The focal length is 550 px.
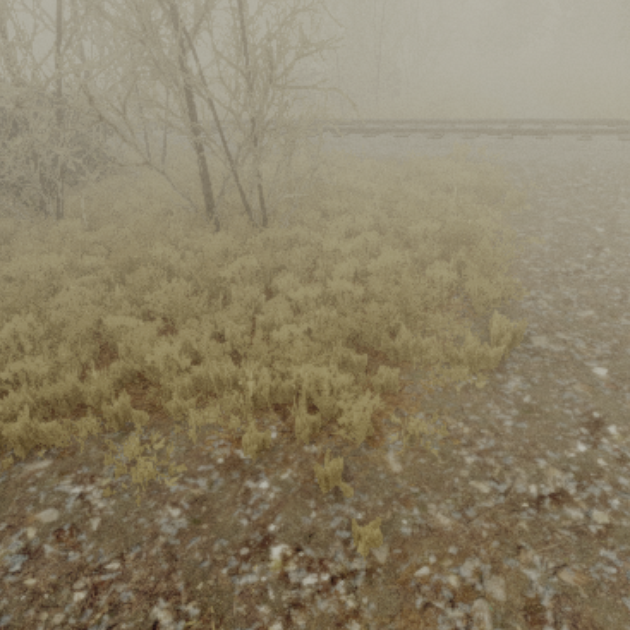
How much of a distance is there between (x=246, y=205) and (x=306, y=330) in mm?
4600

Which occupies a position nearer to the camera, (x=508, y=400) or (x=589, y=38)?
(x=508, y=400)

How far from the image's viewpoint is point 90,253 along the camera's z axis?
1045 centimetres

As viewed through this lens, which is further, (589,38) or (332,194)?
(589,38)

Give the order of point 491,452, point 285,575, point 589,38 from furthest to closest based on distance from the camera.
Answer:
point 589,38 → point 491,452 → point 285,575

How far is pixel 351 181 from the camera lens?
13.3 m

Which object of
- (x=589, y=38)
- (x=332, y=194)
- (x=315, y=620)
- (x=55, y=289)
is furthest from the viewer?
(x=589, y=38)

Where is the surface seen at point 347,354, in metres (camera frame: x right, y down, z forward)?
(0.40, 0.44, 6.77)

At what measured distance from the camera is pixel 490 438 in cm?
573

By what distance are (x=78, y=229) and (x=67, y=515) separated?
7.76m

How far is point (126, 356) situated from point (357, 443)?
10.9ft

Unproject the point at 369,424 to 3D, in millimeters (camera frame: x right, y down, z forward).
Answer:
(560, 1081, 5757)

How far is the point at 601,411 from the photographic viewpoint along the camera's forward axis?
595 cm

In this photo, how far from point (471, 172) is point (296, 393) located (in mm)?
8962

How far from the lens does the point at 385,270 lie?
8499 millimetres

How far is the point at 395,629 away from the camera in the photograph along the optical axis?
4.16 m

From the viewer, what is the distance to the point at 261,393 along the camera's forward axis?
6.03 meters

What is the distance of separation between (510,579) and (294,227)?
7129 millimetres

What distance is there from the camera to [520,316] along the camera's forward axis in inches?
306

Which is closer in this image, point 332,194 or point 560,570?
point 560,570

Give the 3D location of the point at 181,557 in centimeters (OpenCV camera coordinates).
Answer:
(-110, 196, 482)

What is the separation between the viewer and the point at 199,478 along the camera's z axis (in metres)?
5.57

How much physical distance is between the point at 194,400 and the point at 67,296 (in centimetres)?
349
